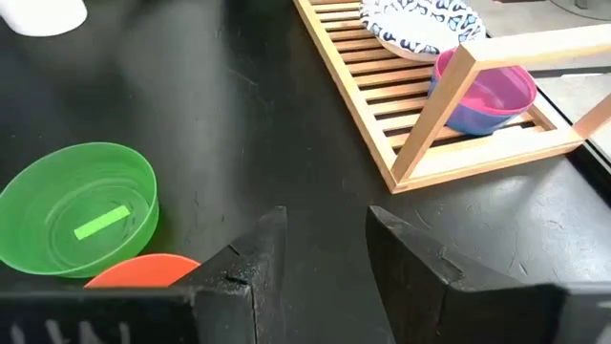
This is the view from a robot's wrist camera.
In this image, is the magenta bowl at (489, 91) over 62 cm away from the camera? no
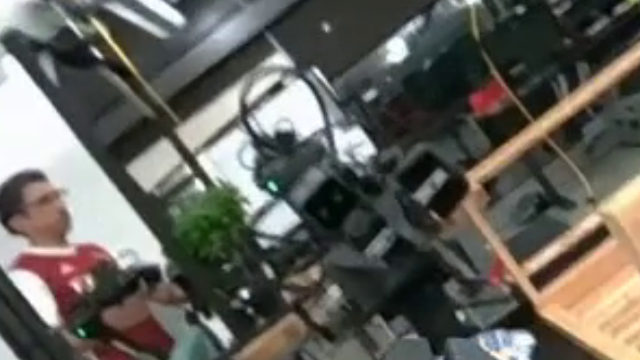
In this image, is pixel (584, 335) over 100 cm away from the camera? no
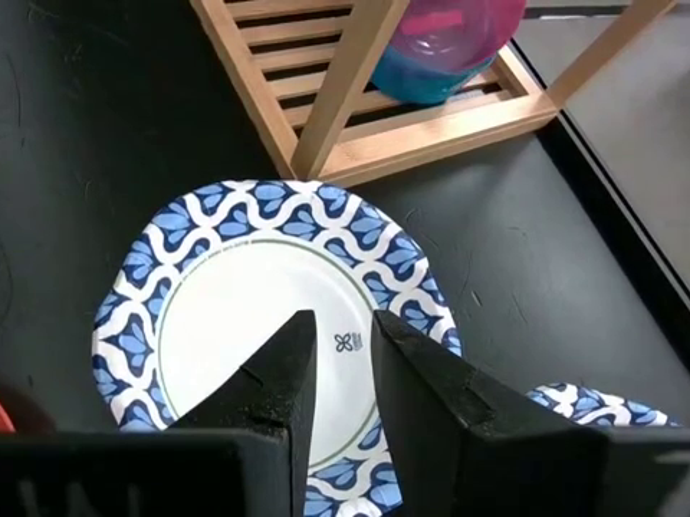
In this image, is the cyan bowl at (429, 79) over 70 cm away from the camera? no
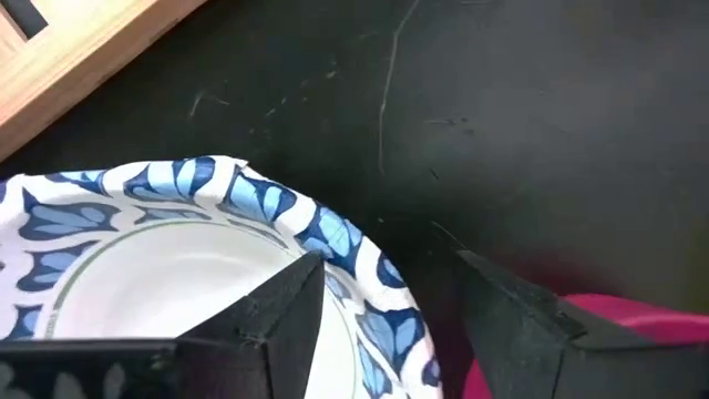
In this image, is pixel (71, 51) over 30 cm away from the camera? no
